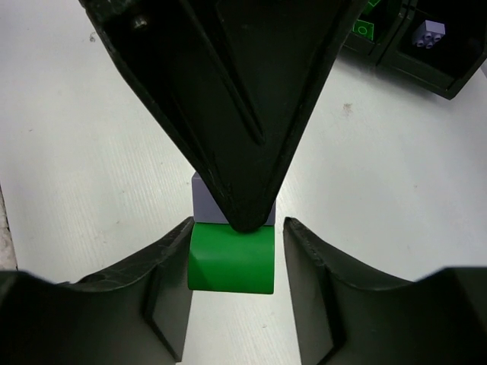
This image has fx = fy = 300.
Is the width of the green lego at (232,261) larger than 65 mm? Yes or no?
no
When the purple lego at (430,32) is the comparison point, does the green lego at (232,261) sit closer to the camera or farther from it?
closer
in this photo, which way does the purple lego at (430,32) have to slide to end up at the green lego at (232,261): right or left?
left
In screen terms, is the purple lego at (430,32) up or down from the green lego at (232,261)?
up
